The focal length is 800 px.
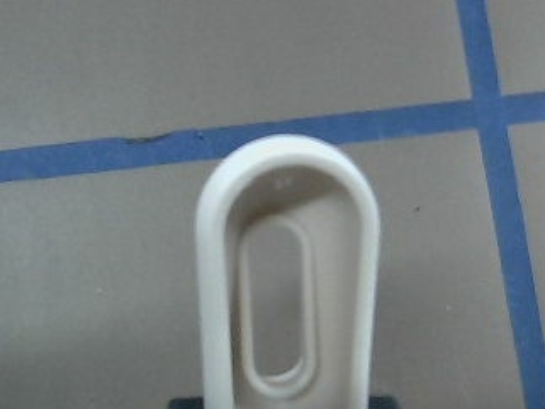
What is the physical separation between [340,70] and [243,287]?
0.402 feet

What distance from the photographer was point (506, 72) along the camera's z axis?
26.6cm

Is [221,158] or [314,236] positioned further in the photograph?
[221,158]

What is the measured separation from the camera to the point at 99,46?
0.817ft

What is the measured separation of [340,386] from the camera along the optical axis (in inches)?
5.92

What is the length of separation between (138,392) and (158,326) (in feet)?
0.07

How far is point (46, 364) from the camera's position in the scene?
0.759 feet

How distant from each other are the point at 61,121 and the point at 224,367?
0.427 feet

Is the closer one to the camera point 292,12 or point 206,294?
point 206,294

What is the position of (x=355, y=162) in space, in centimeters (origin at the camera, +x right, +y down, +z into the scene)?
(2.6, -1.3, 25.4)

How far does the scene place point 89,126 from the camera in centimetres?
24.4

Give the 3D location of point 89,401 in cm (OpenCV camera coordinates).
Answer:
(-5.5, 5.9, 23.1)

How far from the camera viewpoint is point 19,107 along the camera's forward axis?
242 millimetres

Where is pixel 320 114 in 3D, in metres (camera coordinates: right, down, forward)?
(0.015, -0.028, 0.255)

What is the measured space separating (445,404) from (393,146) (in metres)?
0.08

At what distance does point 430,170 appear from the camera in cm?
25.7

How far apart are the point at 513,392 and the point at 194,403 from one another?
0.14 m

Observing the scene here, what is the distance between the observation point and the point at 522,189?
10.23 inches

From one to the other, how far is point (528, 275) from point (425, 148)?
5.2cm

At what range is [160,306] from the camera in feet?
0.78

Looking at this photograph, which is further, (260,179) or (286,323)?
(286,323)
